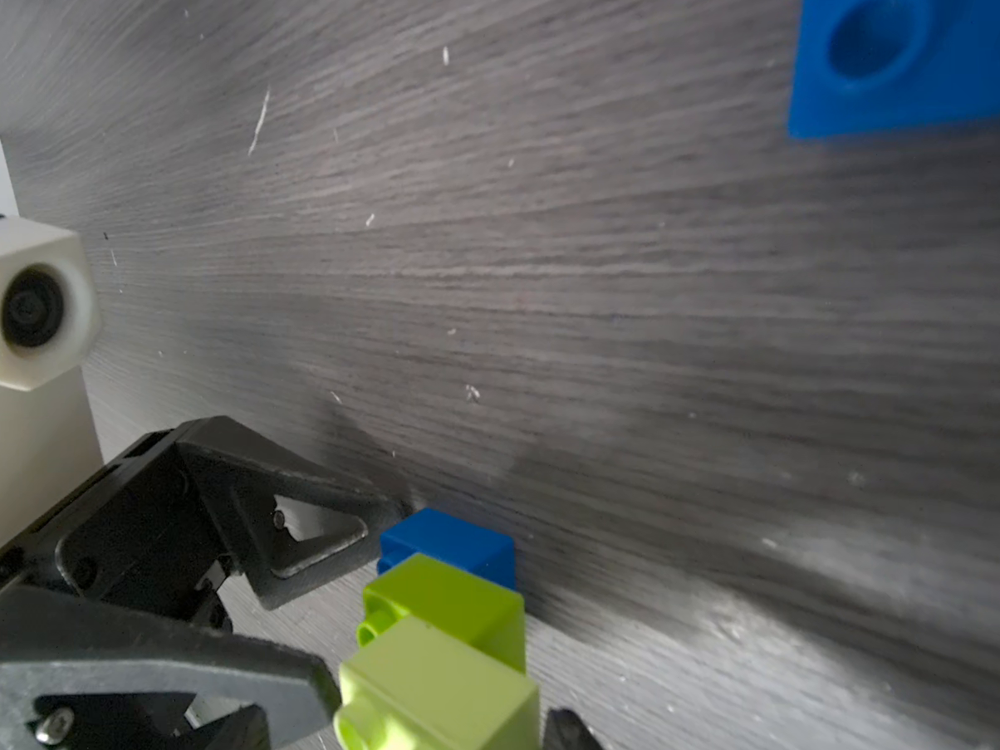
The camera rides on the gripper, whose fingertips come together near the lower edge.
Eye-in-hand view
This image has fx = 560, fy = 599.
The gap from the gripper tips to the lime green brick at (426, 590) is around 3.3 centimetres.
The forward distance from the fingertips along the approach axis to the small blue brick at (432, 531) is 5.9 centimetres.
